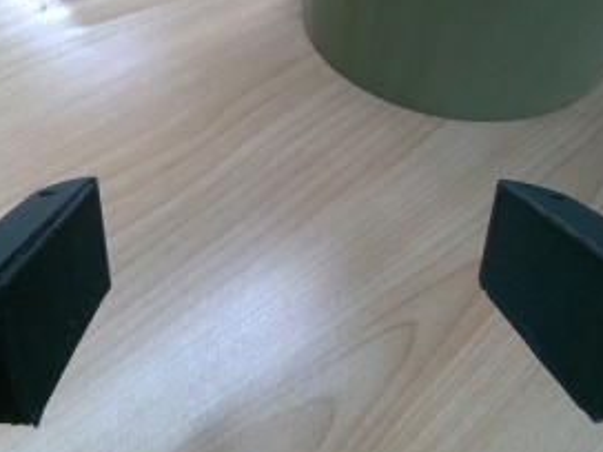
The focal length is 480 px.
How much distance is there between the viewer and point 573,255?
0.267 feet

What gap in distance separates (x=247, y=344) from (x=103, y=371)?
0.049m

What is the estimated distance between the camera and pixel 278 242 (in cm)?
18.6

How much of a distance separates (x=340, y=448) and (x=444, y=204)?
0.334 feet

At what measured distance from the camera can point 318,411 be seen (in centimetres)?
15.3

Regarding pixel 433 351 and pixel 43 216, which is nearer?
pixel 43 216

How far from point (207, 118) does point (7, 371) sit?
168mm

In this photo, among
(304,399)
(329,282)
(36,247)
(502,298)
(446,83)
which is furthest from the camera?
(446,83)

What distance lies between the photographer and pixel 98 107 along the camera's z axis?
221 mm

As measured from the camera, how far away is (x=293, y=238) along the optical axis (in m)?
0.187

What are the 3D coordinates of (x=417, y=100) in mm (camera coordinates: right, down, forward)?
(52, -56, 220)

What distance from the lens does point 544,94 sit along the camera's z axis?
213 mm

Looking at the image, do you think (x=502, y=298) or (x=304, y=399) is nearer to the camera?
(x=502, y=298)

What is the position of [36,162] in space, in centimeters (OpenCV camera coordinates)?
(-11.6, -2.8, 20.2)

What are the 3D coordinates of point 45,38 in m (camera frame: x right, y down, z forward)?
(-0.138, -0.101, 0.247)

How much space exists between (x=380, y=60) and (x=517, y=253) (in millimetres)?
142

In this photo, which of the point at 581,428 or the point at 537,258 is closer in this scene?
the point at 537,258

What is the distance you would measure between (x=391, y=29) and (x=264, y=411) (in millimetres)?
154

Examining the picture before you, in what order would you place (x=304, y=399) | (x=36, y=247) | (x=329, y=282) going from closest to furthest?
(x=36, y=247), (x=304, y=399), (x=329, y=282)

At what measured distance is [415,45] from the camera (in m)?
0.198

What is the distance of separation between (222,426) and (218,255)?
6.1 cm

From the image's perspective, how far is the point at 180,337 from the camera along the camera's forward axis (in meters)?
0.164

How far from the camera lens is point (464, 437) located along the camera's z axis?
0.498 ft
